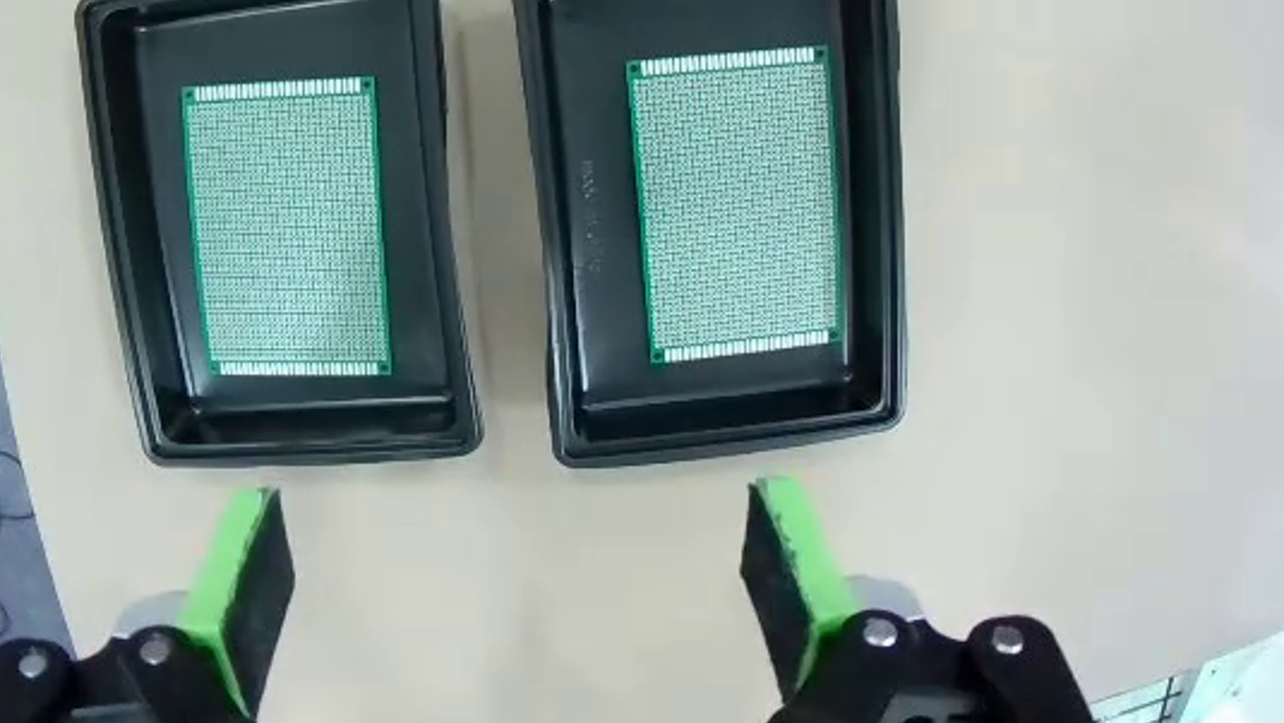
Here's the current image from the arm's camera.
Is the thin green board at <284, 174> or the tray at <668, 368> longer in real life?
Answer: tray
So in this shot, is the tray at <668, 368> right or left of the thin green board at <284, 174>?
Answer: right
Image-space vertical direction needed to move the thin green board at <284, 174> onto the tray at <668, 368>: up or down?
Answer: down
